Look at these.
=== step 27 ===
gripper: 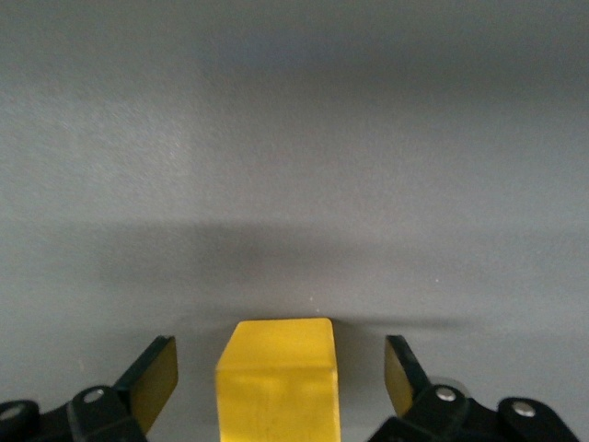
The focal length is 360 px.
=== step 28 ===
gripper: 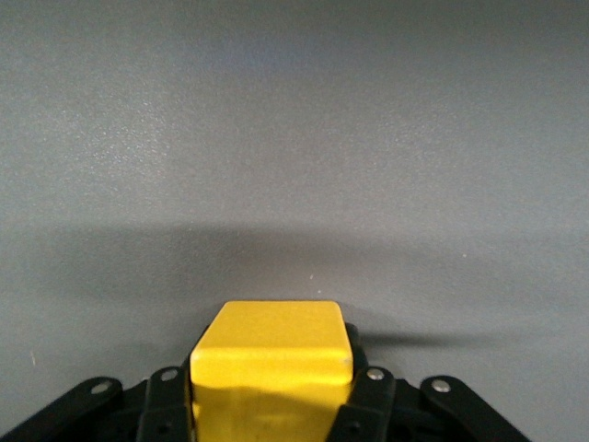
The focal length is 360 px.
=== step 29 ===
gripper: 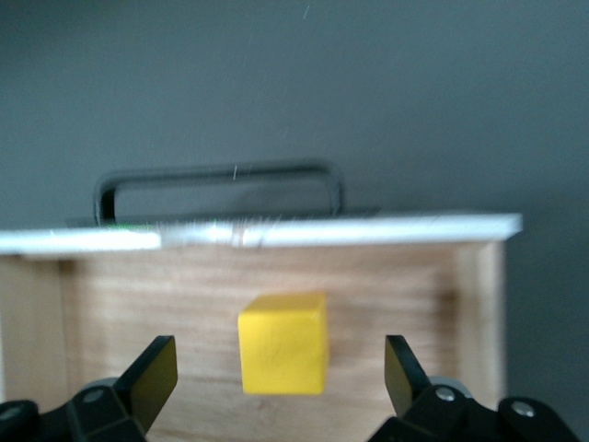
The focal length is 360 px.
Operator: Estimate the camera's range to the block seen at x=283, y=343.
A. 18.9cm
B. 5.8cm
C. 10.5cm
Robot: A
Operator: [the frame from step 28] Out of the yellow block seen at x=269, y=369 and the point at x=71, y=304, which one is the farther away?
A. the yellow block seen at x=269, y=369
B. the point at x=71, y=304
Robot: B
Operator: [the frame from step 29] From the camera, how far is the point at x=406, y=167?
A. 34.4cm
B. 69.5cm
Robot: A
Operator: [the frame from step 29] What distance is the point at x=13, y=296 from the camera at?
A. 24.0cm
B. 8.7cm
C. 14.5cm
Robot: A
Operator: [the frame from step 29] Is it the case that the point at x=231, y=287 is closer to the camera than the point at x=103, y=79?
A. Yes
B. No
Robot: A
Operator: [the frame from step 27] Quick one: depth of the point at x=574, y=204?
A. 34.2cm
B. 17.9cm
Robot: B
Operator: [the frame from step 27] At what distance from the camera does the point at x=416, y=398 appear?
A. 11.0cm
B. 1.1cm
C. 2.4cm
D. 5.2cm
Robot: A
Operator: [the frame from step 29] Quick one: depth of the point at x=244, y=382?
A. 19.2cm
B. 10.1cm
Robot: A
